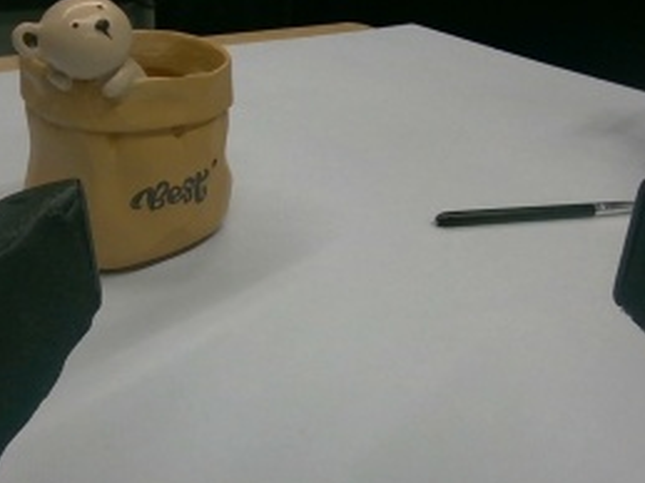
What is the distance between the camera and the surface at <58, 65>? Measure in metres. Number only.
Answer: 0.166
Tell me the distance between the camera and the surface at <225, 212>. Measure in metres. Number only.
Answer: 0.245
What depth would a depth sensor at the camera report for the surface at <536, 28>? Measure in metres. Number only.
Answer: 1.037
